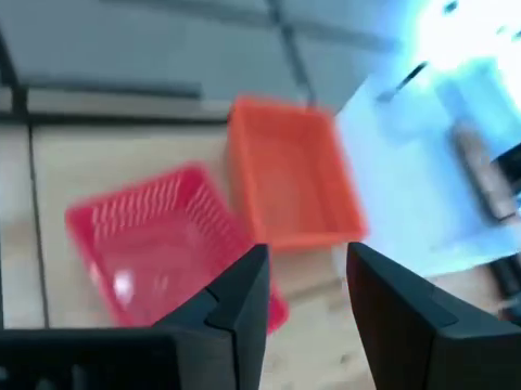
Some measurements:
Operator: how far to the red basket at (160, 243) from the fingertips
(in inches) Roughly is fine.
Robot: 10 in.
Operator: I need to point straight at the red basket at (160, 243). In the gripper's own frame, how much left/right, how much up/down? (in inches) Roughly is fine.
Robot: Left: 5 in and down: 4 in.
